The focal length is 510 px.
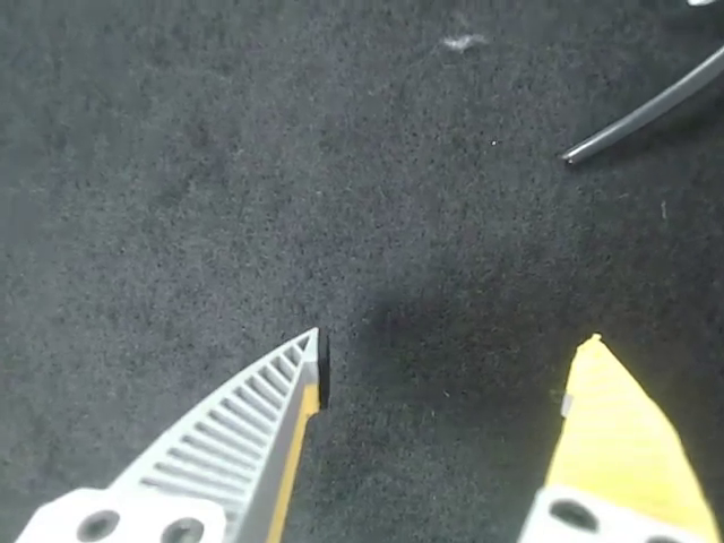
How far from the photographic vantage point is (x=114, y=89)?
14.4 cm

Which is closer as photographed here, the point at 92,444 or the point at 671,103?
the point at 671,103

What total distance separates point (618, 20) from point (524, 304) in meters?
0.075

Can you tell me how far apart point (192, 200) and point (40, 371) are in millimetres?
69

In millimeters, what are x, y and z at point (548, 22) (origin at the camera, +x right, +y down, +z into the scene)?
(50, -61, 130)

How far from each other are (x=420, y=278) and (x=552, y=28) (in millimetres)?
71

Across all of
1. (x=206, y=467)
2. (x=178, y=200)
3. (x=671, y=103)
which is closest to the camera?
(x=206, y=467)

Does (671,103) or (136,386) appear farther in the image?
(136,386)

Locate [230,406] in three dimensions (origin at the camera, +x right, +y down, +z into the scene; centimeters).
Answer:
(-2.3, 2.7, 9.7)

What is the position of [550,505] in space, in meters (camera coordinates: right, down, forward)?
(0.028, 0.033, 0.072)

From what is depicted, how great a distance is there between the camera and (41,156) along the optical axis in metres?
0.147

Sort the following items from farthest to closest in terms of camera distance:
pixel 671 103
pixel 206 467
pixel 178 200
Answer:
pixel 178 200, pixel 671 103, pixel 206 467

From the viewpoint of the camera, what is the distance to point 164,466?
0.083 meters

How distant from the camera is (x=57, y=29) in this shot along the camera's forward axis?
0.473 feet

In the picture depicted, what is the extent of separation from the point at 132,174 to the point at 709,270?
155mm

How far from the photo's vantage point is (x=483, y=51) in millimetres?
132

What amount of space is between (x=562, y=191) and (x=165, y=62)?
0.112 meters

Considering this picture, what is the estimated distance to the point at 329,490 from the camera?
0.479ft

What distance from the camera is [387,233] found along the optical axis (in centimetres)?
13.8

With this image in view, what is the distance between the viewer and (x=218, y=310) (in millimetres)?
145

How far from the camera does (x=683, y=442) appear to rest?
135 millimetres
